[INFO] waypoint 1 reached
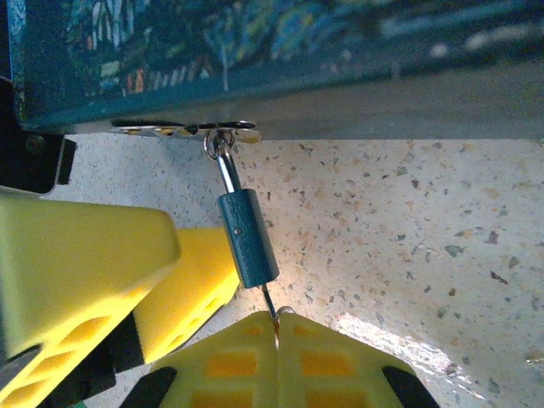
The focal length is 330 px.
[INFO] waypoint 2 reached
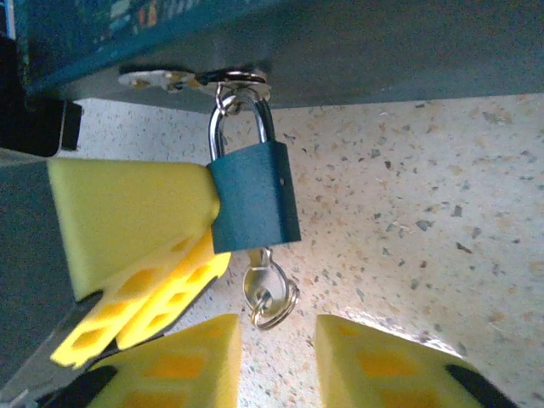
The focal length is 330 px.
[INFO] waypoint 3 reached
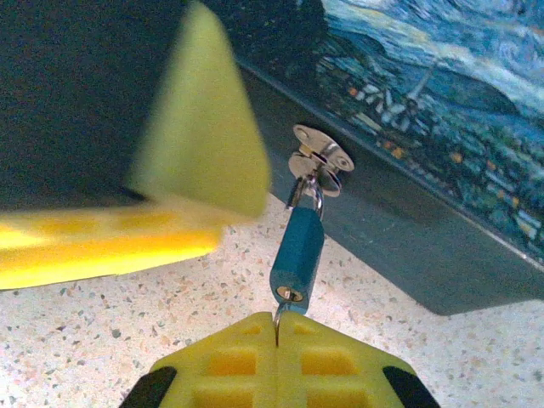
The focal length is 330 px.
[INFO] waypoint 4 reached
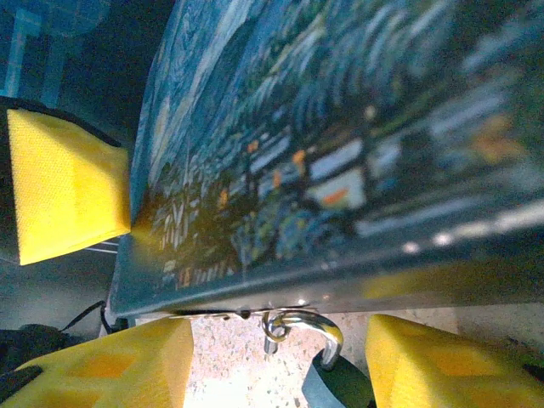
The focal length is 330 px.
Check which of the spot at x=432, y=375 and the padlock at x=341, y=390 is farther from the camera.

The padlock at x=341, y=390.

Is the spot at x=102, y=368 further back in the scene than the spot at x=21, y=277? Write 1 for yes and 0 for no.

0

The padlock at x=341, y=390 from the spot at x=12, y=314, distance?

80 cm.

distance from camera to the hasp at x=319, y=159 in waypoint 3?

11 cm.

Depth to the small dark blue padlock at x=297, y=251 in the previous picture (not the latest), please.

10 cm.

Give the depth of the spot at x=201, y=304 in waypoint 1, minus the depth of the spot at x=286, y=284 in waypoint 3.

3 cm.

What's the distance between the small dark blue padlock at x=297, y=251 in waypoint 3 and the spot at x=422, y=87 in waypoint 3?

6 cm.

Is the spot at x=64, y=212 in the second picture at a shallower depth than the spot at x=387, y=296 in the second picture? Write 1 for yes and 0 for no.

1

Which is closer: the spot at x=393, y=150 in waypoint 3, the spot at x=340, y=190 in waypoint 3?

The spot at x=393, y=150 in waypoint 3.

